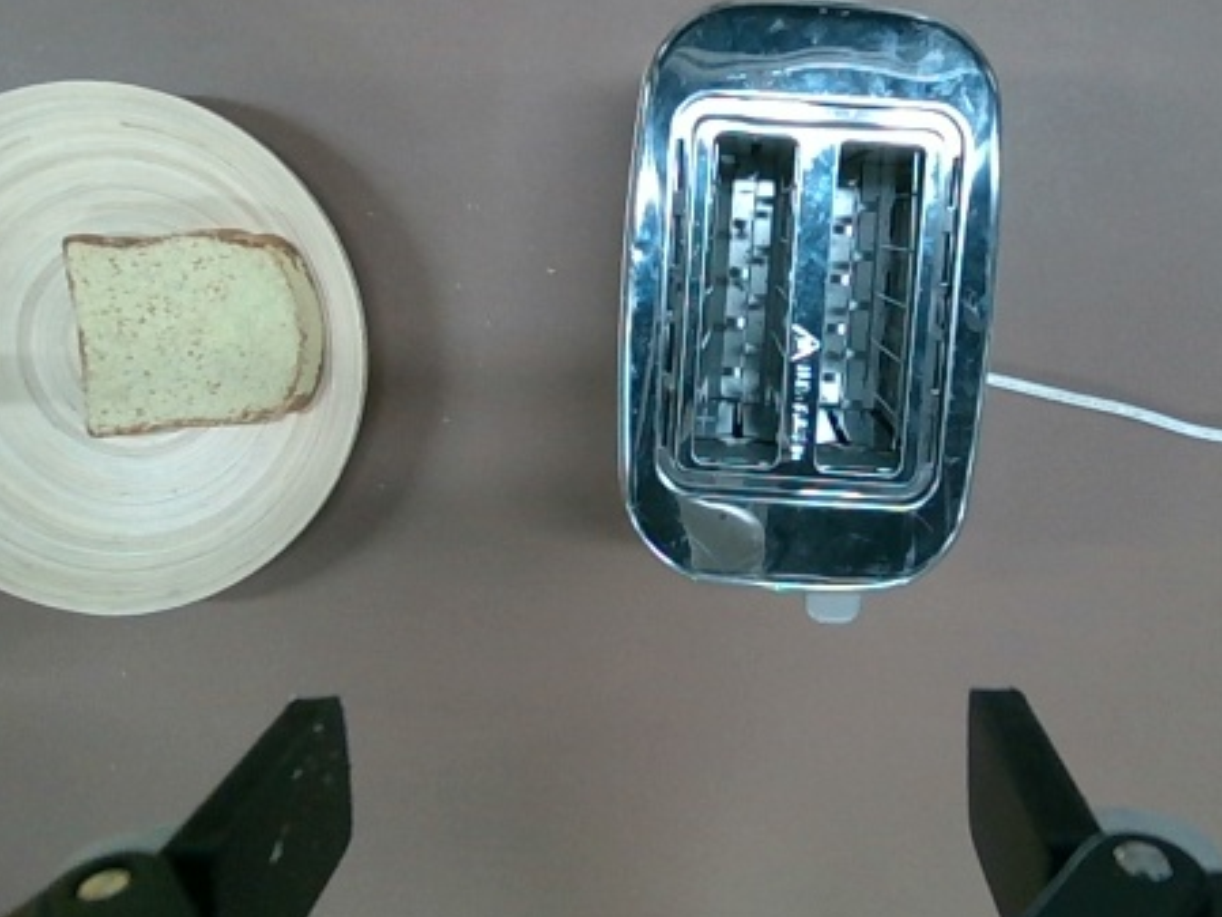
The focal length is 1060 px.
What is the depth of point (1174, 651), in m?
0.637
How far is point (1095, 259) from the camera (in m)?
0.616
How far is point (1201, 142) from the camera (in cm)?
60.9
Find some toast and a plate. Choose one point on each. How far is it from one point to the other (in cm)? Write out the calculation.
Toast: at (191, 333), depth ≈ 59.5 cm
Plate: at (14, 518), depth ≈ 61.2 cm
Offset in the image plane ≈ 15.7 cm
Depth offset = 61.2 - 59.5 = 1.7 cm
Total distance = sqrt(offset in the image plane^2 + depth offset^2) = sqrt(15.7^2 + 1.7^2) = 15.8 cm
